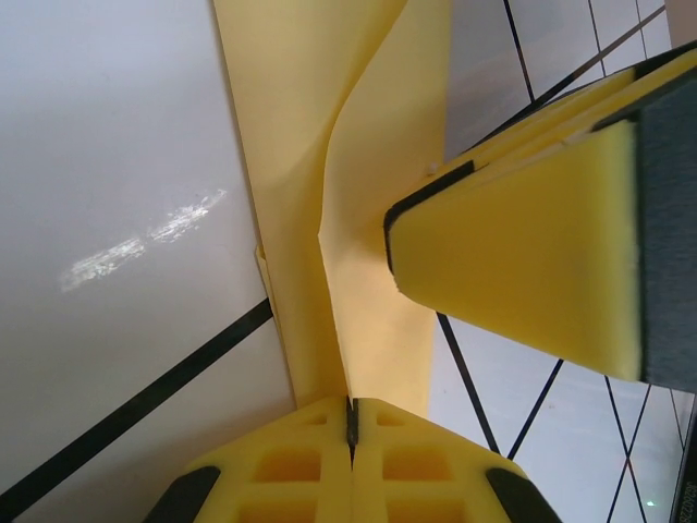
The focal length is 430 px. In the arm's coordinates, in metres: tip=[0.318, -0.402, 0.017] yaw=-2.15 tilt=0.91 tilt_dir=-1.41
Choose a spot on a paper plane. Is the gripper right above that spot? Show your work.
Paper plane: at (316, 163)
Where the gripper would land: (332, 415)
Error right in the picture ≈ -0.009 m
Error up in the picture ≈ 0.056 m
Picture right, in the arm's axes = (cos(yaw), sin(yaw)) = (cos(-2.15), sin(-2.15)) = (-0.547, -0.837)
Picture up, in the arm's axes = (-sin(yaw), cos(yaw)) = (0.837, -0.547)
Move = error right * picture right + error up * picture up = -0.009 * (-0.547, -0.837) + 0.056 * (0.837, -0.547) = (0.052, -0.023) m
New position = tip + move = (0.318, -0.402) + (0.052, -0.023) = (0.370, -0.425) m
Distance to move = sqrt(0.052^2 + (-0.023)^2) = 0.057 m
Lined up (within 0.02 m)? 0.057 >= 0.02, so no
